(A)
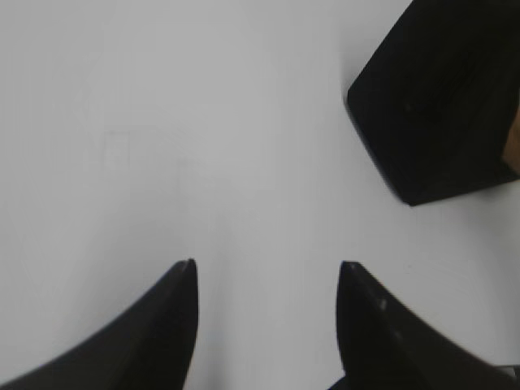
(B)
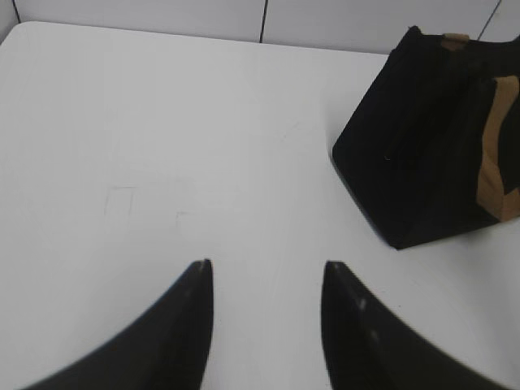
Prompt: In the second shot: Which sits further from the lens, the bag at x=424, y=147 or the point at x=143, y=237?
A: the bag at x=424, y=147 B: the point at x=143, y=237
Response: B

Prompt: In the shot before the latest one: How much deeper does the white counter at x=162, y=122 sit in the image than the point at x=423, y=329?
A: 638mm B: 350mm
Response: B

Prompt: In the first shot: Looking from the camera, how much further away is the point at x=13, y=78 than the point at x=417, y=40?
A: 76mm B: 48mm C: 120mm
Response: C

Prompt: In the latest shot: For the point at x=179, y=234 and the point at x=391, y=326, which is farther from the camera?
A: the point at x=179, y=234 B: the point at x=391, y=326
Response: A

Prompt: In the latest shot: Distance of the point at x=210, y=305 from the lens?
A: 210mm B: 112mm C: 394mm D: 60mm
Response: B

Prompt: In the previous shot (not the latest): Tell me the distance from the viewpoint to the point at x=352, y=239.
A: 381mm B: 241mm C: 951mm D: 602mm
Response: A

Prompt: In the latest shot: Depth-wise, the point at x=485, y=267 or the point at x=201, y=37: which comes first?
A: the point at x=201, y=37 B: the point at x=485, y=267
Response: B

